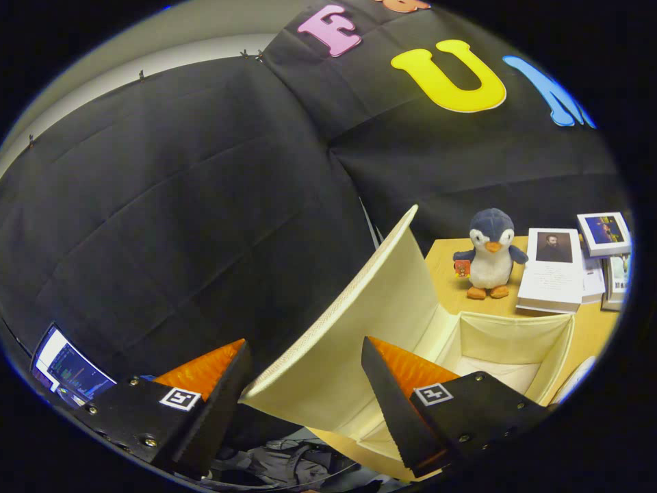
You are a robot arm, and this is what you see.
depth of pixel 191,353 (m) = 0.541
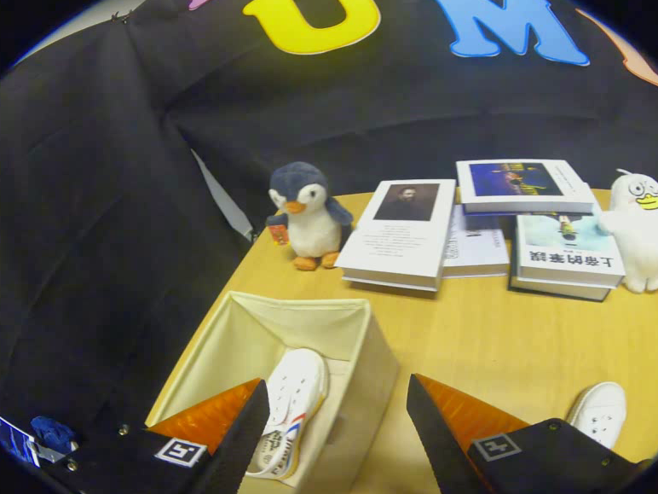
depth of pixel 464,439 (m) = 0.065
